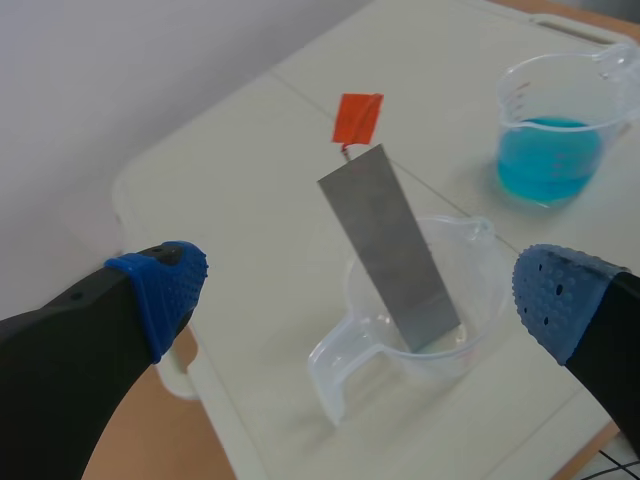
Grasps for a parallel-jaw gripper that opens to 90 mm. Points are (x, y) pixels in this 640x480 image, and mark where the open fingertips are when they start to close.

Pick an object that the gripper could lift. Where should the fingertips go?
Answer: [[298, 164], [427, 132]]

